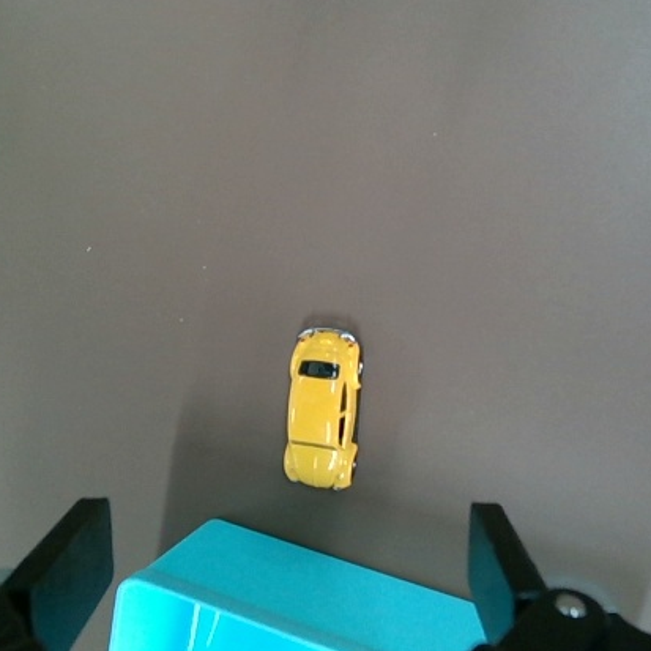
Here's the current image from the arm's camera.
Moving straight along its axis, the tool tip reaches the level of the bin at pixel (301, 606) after 17.8 cm.
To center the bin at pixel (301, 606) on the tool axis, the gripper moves 0.8 cm to the left and 14.5 cm down.
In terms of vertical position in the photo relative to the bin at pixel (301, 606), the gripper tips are further up.
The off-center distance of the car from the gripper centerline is 0.5 cm to the right.
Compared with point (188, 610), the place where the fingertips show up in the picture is higher.
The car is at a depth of 38.6 cm.
